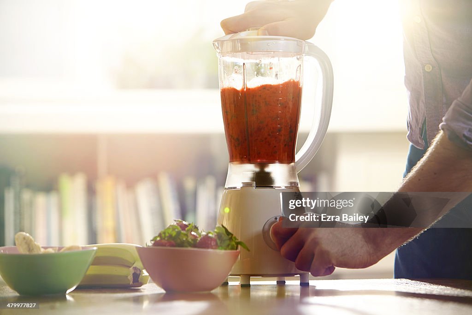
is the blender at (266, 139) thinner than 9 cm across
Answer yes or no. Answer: no
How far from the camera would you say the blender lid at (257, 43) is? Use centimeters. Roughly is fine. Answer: 124
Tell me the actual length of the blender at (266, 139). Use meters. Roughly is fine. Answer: 0.39
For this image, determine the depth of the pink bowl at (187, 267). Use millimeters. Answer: 1094
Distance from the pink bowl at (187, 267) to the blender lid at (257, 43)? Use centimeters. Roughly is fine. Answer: 36
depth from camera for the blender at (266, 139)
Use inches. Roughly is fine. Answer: 49
